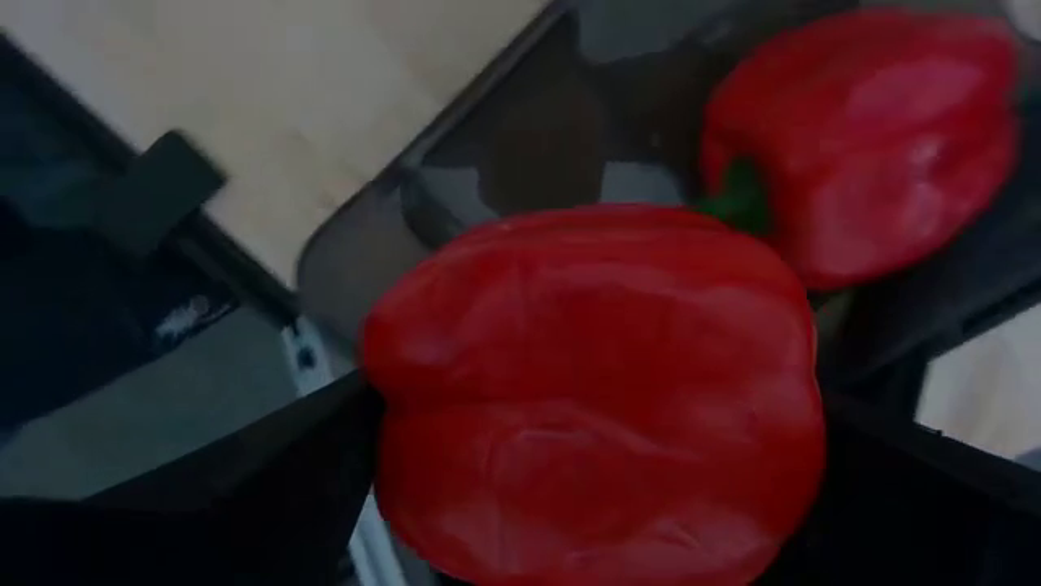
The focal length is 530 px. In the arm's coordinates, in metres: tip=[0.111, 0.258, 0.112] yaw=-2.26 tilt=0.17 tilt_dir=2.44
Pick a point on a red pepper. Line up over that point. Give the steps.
Red pepper: pixel (594, 391)
Spot straight below the gripper: (574, 386)
Offset right in the image ≈ 0.000 m
Offset up in the image ≈ 0.020 m
Image right, in the arm's axes = (cos(yaw), sin(yaw)) = (cos(-2.26), sin(-2.26)) = (-0.636, -0.772)
Image up, in the arm's axes = (-sin(yaw), cos(yaw)) = (0.772, -0.636)
Move = offset right × image right + offset up × image up = 0.000 × (-0.636, -0.772) + 0.020 × (0.772, -0.636) = (0.015, -0.013) m
Goal = tip + move = (0.111, 0.258) + (0.015, -0.013) = (0.126, 0.245) m
Distance to move = √(0.015² + (-0.013)²) = 0.01985 m
Lined up already (within 0.02 m)? 0.01985 < 0.02, so yes
